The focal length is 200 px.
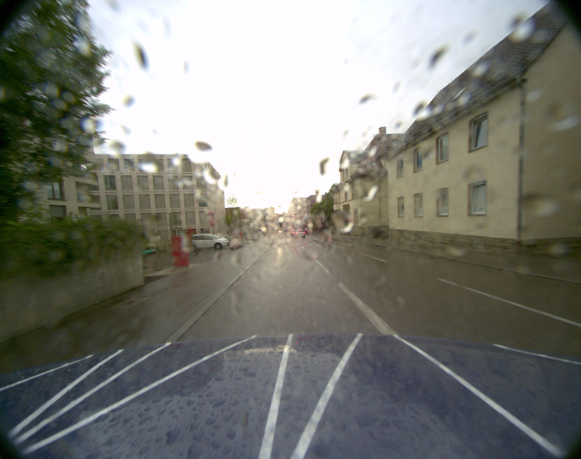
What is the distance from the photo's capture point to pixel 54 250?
368 cm

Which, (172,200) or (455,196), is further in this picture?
(172,200)

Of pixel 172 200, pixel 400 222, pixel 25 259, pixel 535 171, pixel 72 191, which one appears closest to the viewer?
pixel 25 259

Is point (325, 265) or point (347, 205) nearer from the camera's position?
point (325, 265)

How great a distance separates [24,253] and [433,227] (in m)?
16.1

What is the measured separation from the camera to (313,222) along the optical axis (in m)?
65.0

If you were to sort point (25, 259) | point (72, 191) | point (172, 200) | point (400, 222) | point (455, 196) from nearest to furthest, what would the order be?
1. point (25, 259)
2. point (455, 196)
3. point (400, 222)
4. point (72, 191)
5. point (172, 200)

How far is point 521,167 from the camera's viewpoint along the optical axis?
7684 mm

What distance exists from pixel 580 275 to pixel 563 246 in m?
3.31

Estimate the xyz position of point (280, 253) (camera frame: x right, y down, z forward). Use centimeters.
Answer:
(-79, 149, 1428)

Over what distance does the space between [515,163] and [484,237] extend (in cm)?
326

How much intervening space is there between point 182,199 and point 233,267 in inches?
1590

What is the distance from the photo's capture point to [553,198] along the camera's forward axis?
25.4 feet

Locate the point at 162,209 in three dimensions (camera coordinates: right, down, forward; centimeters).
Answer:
(-2671, -452, 4216)

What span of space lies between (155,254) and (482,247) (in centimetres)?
1535

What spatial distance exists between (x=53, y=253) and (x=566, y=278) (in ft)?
39.2

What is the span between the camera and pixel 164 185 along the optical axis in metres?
43.0

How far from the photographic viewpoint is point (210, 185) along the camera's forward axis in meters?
44.3

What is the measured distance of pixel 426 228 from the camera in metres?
13.2

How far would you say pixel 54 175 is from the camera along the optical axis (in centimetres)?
519

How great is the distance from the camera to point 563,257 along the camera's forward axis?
25.3ft

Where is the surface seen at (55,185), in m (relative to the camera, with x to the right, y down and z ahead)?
(-6.50, -1.26, 5.62)

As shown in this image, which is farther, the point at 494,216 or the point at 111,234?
the point at 494,216
